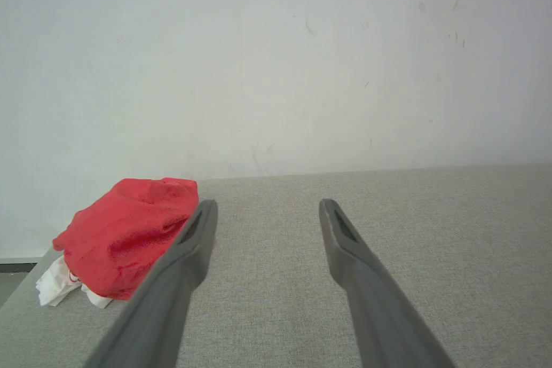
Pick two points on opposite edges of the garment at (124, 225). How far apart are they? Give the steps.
Physical size ≈ 11.8 cm
Opposite edges: (82, 281), (160, 179)
Size in pixels = √((160 − 82)² + (281 − 179)²) = 128 px
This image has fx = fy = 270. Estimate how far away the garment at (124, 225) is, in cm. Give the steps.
Distance = focal length × physical size ÷ size in pixels = 270 × 11.8 ÷ 128 = 24.9 cm
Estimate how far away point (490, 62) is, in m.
0.509
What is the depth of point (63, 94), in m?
0.521
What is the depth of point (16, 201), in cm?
65.5
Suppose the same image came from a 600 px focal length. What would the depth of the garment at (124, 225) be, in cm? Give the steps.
Distance = focal length × physical size ÷ size in pixels = 600 × 11.8 ÷ 128 = 55.3 cm
